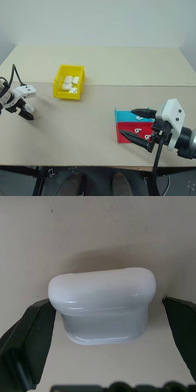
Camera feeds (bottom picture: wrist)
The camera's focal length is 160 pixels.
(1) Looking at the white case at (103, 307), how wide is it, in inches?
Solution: roughly 1.8 in
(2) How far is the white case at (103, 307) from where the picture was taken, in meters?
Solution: roughly 0.078 m
